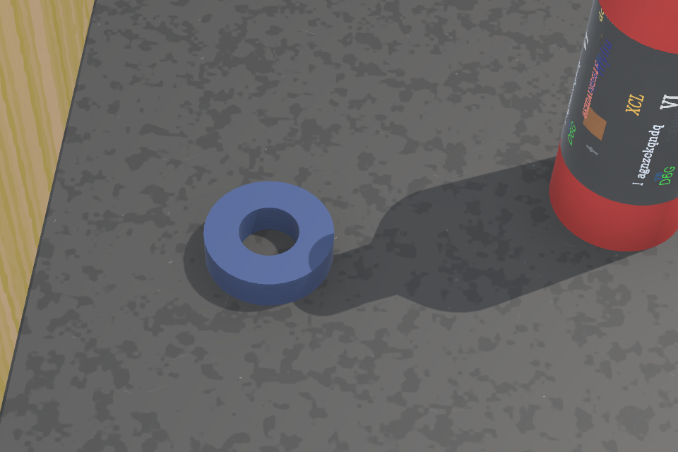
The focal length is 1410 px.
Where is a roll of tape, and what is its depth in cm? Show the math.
Position in the image: (274, 270)
Edge pixels: (204, 243), (333, 243)
Span in the image = 333 - 204 = 129 px
Real span ≈ 6.7 cm
Distance from the camera = focal length * real span / span in the image = 1410 * 6.7 / 129 = 73.2 cm
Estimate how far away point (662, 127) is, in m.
0.684
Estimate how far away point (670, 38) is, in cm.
63.9
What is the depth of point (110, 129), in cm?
80.5
